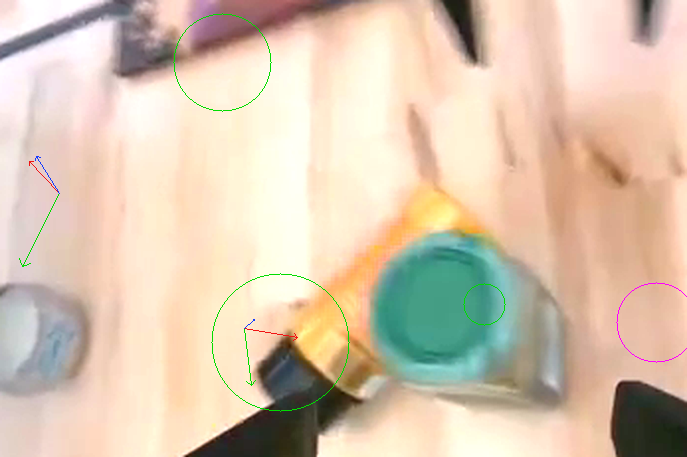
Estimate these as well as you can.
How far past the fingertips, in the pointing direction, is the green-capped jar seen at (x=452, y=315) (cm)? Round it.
7 cm

